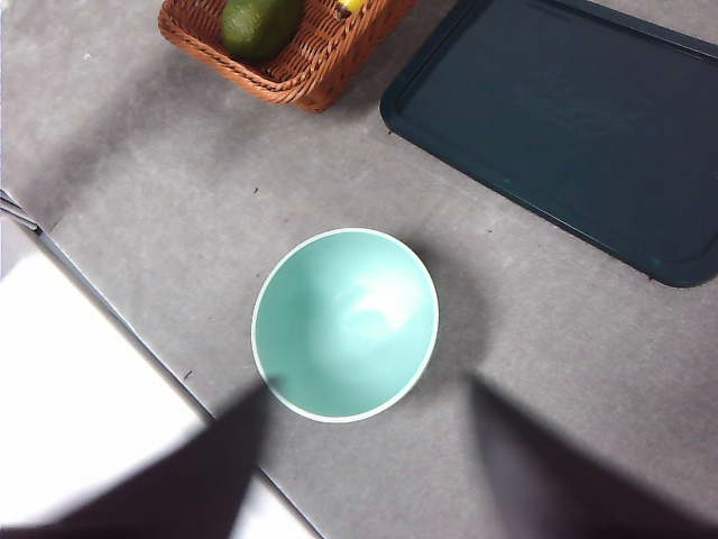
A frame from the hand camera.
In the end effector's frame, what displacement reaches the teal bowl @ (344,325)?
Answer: 17 mm left, 97 mm down, 218 mm forward
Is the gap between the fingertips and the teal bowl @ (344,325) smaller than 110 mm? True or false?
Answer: false
